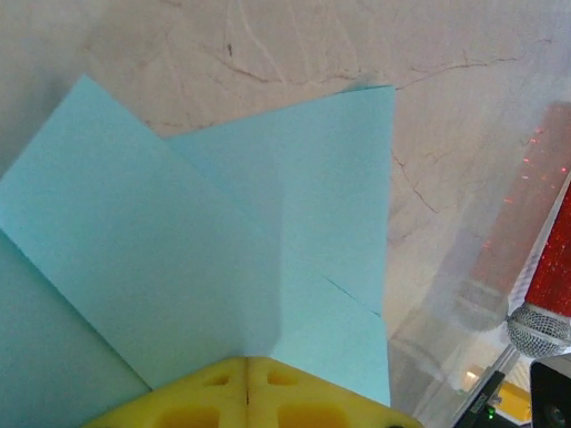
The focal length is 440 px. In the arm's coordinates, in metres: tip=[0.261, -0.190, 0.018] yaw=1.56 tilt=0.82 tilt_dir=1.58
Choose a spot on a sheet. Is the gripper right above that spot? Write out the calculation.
Sheet: pixel (228, 237)
Where the gripper would land: (236, 373)
Error right in the image ≈ -0.002 m
Error up in the image ≈ 0.036 m
Image right, in the arm's axes = (cos(yaw), sin(yaw)) = (cos(1.56), sin(1.56)) = (0.011, 1.000)
Image up, in the arm's axes = (-sin(yaw), cos(yaw)) = (-1.000, 0.011)
Move = error right × image right + error up × image up = -0.002 × (0.011, 1.000) + 0.036 × (-1.000, 0.011) = (-0.036, -0.002) m
Target = tip + move = (0.261, -0.190) + (-0.036, -0.002) = (0.225, -0.192) m
Distance to move = √((-0.036)² + (-0.002)²) = 0.036 m
Lined up (within 0.02 m)? 0.036 ≥ 0.02, so no
